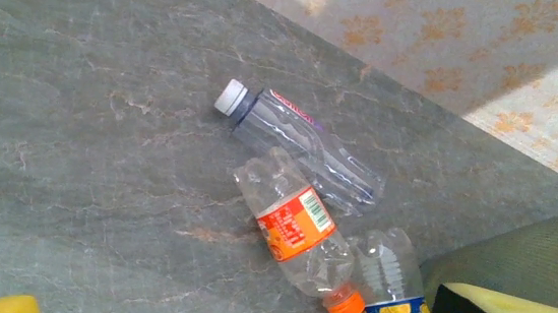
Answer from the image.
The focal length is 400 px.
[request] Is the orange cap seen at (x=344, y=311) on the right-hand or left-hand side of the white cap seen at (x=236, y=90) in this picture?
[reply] right
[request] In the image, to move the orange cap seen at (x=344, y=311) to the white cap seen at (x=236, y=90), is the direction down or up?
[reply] up
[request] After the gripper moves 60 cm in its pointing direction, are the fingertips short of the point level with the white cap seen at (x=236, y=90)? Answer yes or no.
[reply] No
